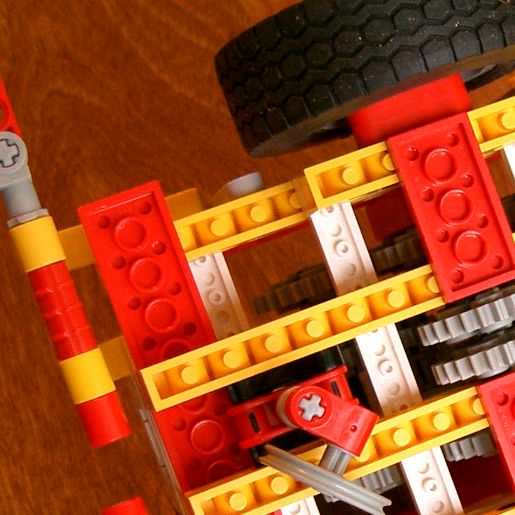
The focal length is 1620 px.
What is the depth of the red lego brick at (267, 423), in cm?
30.0
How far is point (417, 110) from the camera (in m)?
0.302
